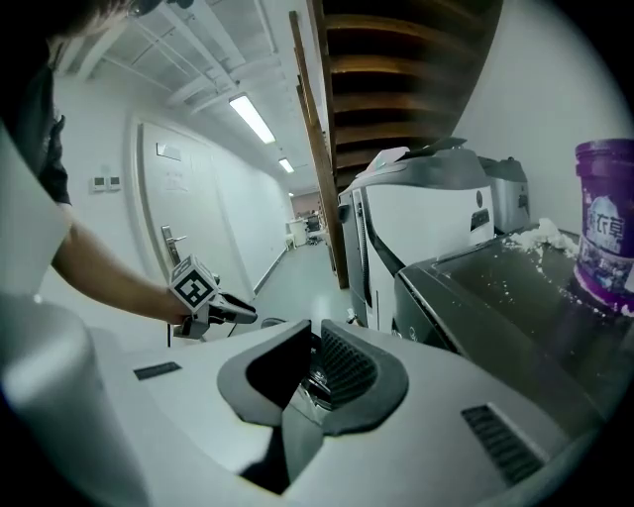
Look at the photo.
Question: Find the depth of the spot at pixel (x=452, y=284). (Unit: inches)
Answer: Estimated at 5.9 inches.

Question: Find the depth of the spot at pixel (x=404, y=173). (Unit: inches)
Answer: Estimated at 14.6 inches.

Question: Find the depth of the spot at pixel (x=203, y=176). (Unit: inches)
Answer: Estimated at 51.2 inches.

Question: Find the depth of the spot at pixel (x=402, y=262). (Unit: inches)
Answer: Estimated at 17.3 inches.

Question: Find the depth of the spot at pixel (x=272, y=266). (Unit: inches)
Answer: Estimated at 111.2 inches.

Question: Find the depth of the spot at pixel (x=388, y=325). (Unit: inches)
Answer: Estimated at 21.5 inches.

